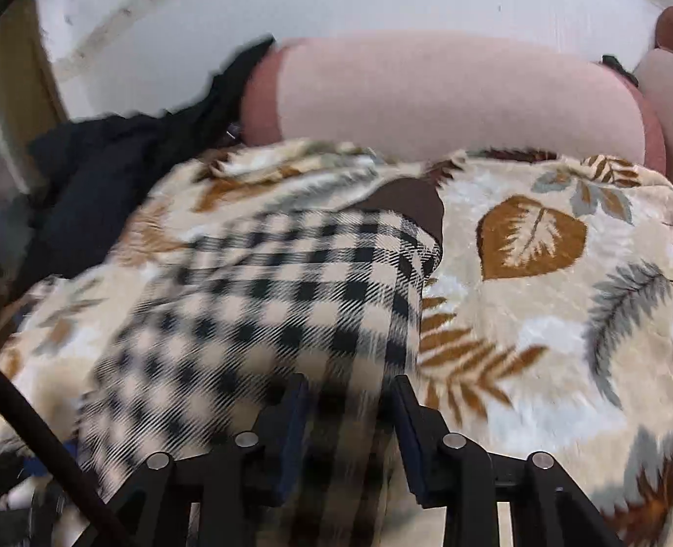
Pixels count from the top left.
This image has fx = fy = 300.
> Quick sanity check: the spot at pixel (550, 332) more than 9 centimeters out from the camera?
Yep.
> From where the camera is, is the spot at pixel (284, 341) the more distant one compared to the spot at pixel (127, 254)?
Nope.
> From the camera's point of view, which is nearer: the spot at pixel (203, 381) or the smooth pink bolster at (450, 94)?
spot at pixel (203, 381)
> Is the spot at pixel (205, 382) at a shallower depth than the spot at pixel (433, 455)?
Nope.
> What's the depth of the spot at pixel (376, 325) in this frame? Use centimeters. Just the number.
14.4
> Estimate, in the real 3D scene, the distance from the spot at pixel (203, 381) to the smooth pink bolster at (450, 94). Use centimeters. Just the number.
45.4
